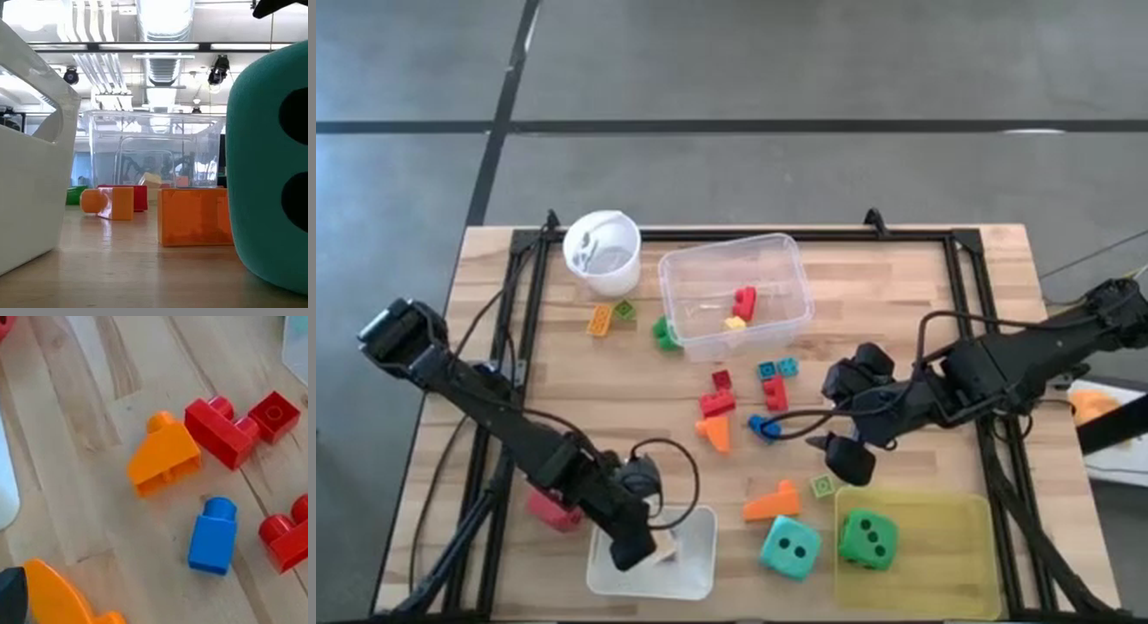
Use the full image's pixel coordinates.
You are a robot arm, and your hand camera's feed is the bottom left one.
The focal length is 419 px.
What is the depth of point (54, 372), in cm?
43.8
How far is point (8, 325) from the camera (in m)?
0.45
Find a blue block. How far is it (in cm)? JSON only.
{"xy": [214, 536], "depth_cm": 32.5}
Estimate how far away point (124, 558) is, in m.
0.36
